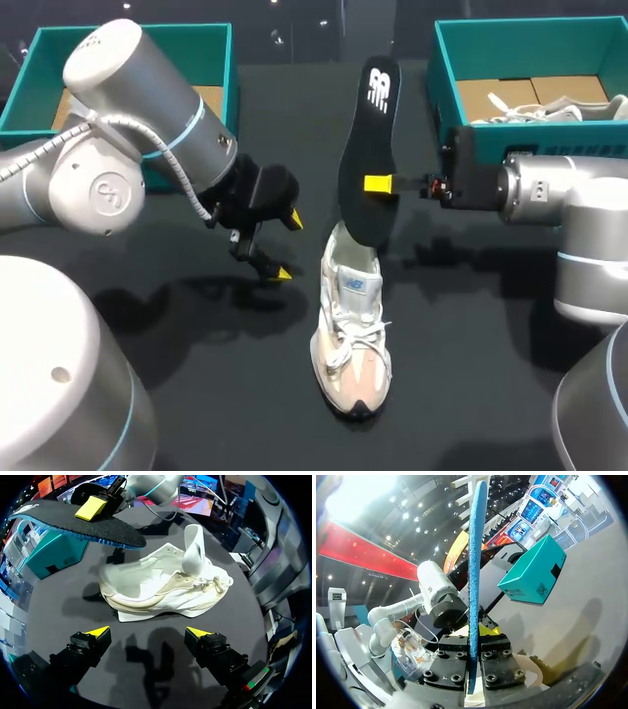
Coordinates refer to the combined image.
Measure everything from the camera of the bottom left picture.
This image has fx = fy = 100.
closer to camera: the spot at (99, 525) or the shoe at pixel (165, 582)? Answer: spot at (99, 525)
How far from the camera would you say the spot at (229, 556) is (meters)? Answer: 0.321
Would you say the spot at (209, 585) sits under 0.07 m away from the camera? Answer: No
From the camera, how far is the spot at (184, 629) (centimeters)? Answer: 20.1
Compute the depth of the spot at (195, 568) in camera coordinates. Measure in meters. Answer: 0.125
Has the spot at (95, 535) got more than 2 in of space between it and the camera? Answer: Yes
